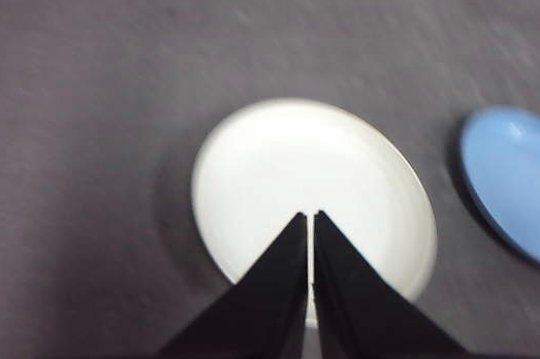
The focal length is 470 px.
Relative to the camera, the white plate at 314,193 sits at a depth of 16.1 in.
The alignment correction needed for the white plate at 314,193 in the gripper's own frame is 0.1 in right and 5.4 in down.
